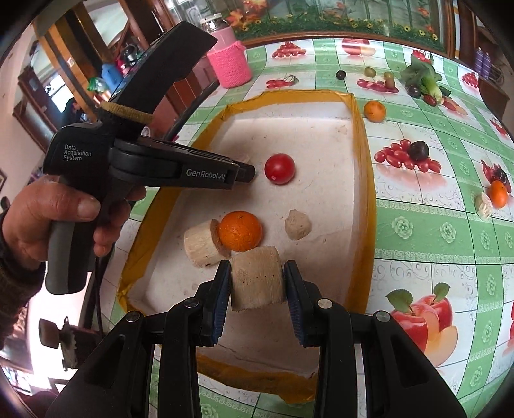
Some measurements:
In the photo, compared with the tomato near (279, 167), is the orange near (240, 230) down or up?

down

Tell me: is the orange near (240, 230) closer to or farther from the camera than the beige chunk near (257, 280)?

farther

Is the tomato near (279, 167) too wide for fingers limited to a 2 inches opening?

nope

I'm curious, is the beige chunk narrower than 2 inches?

yep

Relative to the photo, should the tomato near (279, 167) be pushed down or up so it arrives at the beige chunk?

down

